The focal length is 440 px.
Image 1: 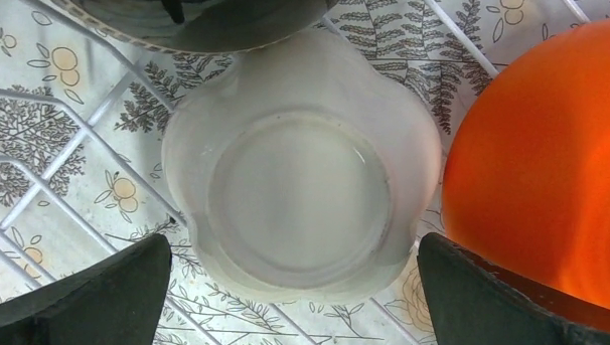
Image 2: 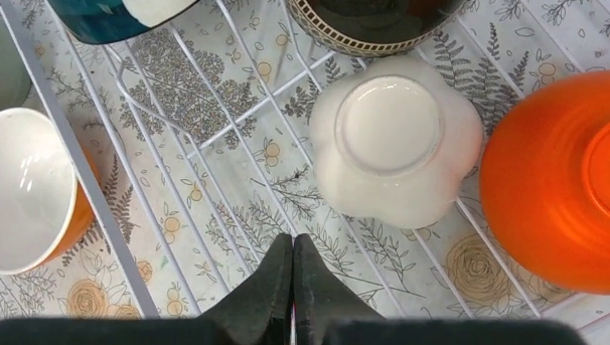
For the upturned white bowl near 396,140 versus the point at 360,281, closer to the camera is the upturned white bowl near 396,140.
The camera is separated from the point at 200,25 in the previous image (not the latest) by 96 mm.
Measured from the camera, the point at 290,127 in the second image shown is 301 mm away.
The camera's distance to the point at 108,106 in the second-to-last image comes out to 186 mm.
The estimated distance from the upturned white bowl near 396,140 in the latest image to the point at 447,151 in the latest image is 26 mm.
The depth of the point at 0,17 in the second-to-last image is 181 mm.
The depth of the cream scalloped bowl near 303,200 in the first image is 121 mm.
